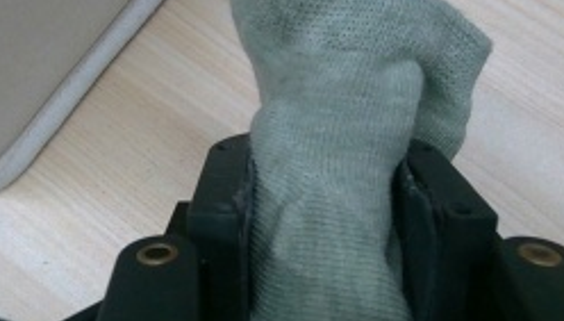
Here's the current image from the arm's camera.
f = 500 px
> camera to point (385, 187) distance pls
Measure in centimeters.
about 8.8 centimeters
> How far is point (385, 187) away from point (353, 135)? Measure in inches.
about 0.4 inches
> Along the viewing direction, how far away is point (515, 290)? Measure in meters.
about 0.064 meters
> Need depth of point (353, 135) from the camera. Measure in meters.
about 0.086 meters
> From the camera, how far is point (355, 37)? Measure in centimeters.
about 8.5 centimeters
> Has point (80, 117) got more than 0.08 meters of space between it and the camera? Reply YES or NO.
YES
